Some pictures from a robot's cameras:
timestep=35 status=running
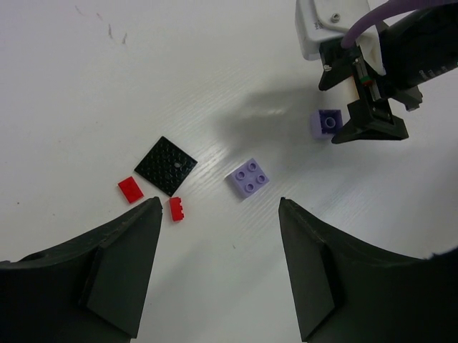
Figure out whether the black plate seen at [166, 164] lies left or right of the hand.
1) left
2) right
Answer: 1)
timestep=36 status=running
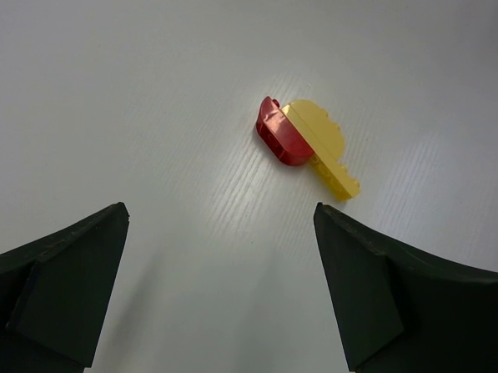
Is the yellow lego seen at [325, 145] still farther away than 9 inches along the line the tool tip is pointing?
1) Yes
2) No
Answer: 2)
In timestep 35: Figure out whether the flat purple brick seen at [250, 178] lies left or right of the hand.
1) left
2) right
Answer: 2)
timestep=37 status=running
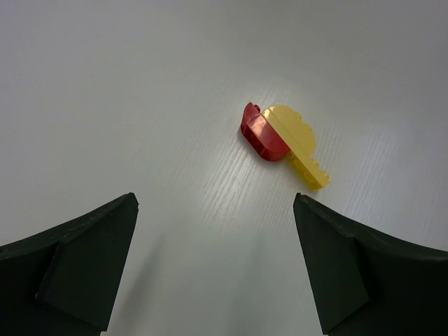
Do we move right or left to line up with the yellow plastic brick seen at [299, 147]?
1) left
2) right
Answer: 2)
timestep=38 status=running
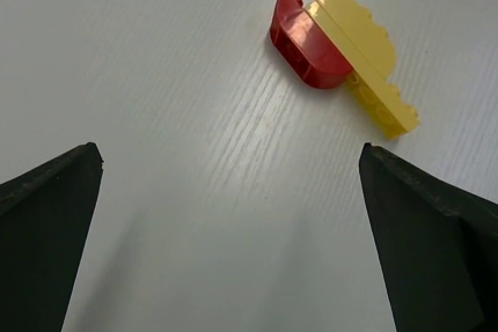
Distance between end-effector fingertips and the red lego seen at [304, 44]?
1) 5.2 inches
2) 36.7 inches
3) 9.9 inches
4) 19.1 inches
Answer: 1)
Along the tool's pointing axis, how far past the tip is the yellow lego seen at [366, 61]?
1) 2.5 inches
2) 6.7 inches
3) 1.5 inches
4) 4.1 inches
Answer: 4)
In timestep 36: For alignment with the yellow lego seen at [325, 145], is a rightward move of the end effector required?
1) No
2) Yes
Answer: 2)
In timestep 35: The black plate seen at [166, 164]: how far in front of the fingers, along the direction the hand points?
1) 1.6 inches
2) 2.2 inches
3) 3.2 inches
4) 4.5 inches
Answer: 4)
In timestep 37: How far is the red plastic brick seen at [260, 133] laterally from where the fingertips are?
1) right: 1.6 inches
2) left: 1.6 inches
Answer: 1)
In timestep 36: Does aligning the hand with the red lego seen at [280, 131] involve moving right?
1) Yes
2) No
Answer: 1)
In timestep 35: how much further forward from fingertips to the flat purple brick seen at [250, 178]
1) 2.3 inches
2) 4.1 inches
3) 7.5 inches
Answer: 2)
